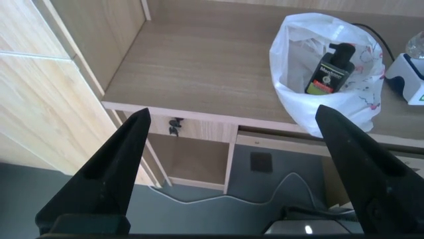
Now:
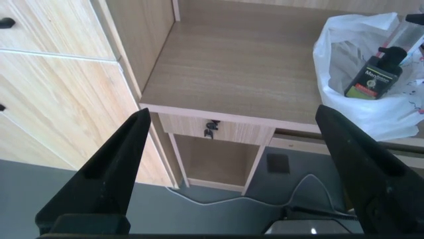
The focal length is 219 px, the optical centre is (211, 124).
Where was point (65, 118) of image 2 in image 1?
[35, 117]
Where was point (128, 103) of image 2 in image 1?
[91, 102]
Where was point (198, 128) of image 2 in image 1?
[164, 126]
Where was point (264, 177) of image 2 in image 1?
[247, 176]
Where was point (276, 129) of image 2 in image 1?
[239, 126]
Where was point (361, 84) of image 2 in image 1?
[318, 80]
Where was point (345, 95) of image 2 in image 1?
[305, 91]
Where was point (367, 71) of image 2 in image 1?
[321, 67]
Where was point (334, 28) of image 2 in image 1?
[295, 26]
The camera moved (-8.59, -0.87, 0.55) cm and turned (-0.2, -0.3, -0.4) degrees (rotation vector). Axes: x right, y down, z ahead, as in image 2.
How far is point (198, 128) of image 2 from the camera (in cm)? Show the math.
Match in image 1: (164, 126)
Lens distortion: small
Corrected for the turn = (164, 126) rotated by (0.2, 0.3, 0.4) degrees = (165, 125)
Parallax in x = 165 − 198 = -33 px
Pixels from centre = 165 − 211 = -46 px
Depth = (focal length × move right − pixels from centre × move ahead) / parallax = (219 × (-8.59) − (-46) × 0.55) / (-33) = (-1881.21 − (-25.3)) / (-33) = -1855.91 / (-33) = 56.2 cm
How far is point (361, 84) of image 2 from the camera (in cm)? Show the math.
Match in image 1: (318, 80)
Lens distortion: small
Corrected for the turn = (318, 80) rotated by (0.2, 0.3, 0.4) degrees = (320, 80)
Parallax in x = 320 − 361 = -41 px
Pixels from centre = 320 − 211 = 109 px
Depth = (focal length × move right − pixels from centre × move ahead) / parallax = (219 × (-8.59) − 109 × 0.55) / (-41) = (-1881.21 − 59.95) / (-41) = -1941.16 / (-41) = 47.3 cm
